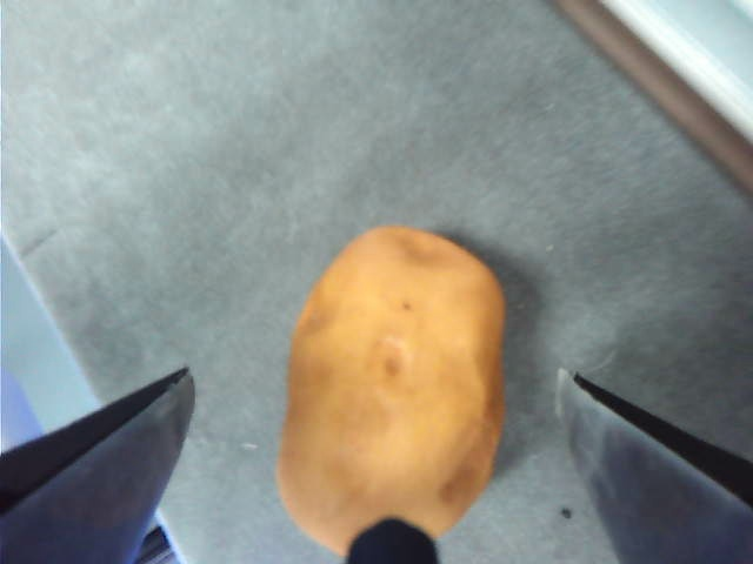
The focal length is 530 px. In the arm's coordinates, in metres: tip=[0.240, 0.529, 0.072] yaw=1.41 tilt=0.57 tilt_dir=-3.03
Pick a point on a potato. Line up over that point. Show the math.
Potato: pixel (393, 428)
Spot straight below the gripper: (385, 382)
Error right in the image: about 0.004 m
Error up in the image: about -0.011 m
Image right, in the arm's axes = (cos(yaw), sin(yaw)) = (cos(1.41), sin(1.41)) = (0.160, 0.987)
Image up, in the arm's axes = (-sin(yaw), cos(yaw)) = (-0.987, 0.160)
Move = error right * image right + error up * image up = 0.004 * (0.160, 0.987) + (-0.011) * (-0.987, 0.160) = (0.011, 0.002) m
Goal = tip + move = (0.240, 0.529) + (0.011, 0.002) = (0.251, 0.531) m
Distance to move = sqrt(0.011^2 + 0.002^2) = 0.011 m
Lined up before moving (within 0.02 m)? 0.011 < 0.02, so yes
